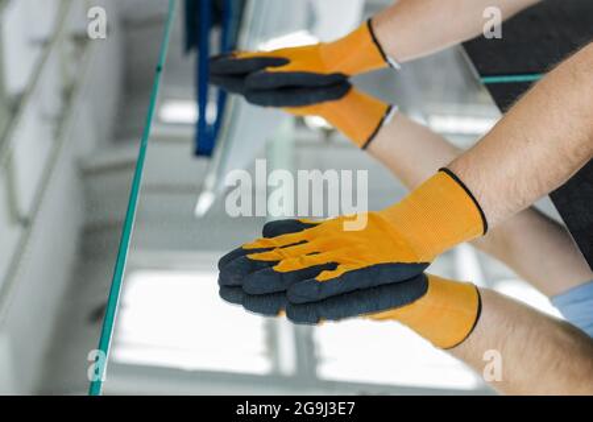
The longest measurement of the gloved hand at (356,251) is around 0.230 m.
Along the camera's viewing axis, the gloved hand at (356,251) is 1.021 m out.
